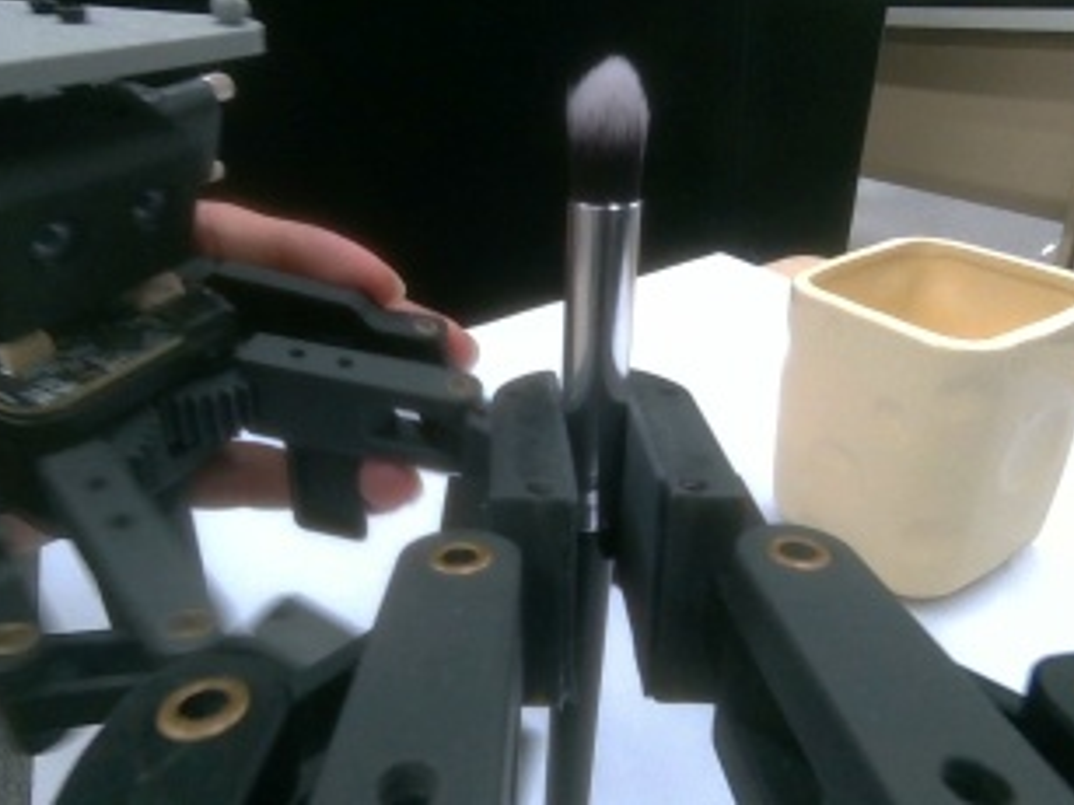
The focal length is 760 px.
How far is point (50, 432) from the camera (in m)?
0.129
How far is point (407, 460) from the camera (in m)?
0.160
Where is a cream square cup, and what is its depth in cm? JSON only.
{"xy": [876, 404], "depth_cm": 25.5}
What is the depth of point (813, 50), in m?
1.130
